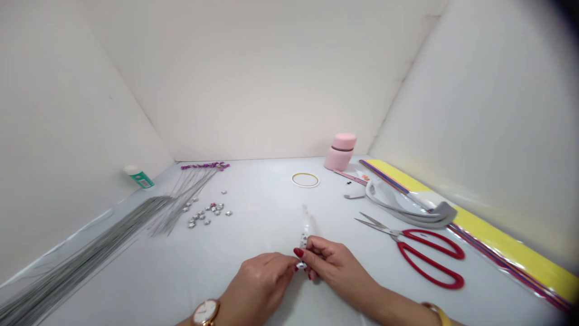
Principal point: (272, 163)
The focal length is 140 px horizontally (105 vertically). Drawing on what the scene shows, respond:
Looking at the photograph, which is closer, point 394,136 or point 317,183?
point 317,183

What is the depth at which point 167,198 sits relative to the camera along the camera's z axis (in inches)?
14.76

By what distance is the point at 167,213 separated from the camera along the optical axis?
332 millimetres

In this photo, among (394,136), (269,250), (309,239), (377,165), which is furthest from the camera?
(377,165)

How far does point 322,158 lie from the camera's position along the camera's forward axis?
1.937ft

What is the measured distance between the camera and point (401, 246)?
0.266 m

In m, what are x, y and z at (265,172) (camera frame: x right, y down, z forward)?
(-0.023, 0.043, 0.494)

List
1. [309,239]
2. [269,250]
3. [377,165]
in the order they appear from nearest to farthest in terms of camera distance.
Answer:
[309,239]
[269,250]
[377,165]

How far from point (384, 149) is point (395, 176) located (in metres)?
0.565

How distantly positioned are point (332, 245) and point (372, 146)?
0.591 meters

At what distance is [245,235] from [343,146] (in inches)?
16.31

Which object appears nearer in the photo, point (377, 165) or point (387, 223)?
point (387, 223)

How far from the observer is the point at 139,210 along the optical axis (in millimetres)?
337

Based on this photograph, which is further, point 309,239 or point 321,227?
point 321,227

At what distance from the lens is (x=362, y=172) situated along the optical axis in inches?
19.18

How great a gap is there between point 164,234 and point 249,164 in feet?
1.126

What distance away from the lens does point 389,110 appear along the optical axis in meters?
0.508

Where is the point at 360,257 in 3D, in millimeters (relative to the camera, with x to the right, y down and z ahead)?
(160, 228, 255)

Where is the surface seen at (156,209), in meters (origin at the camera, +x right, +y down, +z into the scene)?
(-0.283, 0.149, 0.342)

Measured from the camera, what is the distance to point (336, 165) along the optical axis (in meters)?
0.486

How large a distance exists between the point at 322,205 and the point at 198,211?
0.308 m

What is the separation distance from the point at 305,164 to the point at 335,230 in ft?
1.008

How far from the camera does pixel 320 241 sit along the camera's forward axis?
21.3 centimetres
